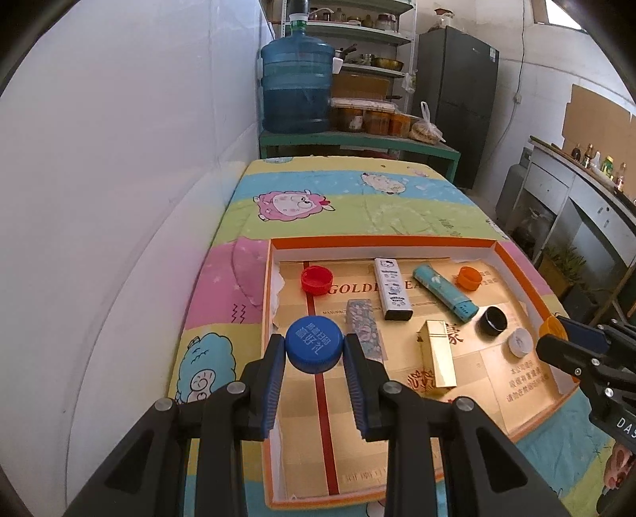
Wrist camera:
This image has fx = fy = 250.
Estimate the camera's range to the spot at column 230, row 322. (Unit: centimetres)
20.6 cm
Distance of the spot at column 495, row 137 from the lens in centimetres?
145.3 cm
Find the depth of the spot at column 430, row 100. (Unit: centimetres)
136.2 cm
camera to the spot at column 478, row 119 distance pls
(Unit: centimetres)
135.0 cm
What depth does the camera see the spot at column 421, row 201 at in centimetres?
40.5 cm
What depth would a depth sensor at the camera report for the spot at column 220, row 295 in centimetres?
22.9 cm
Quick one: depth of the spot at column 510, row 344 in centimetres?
18.0 cm
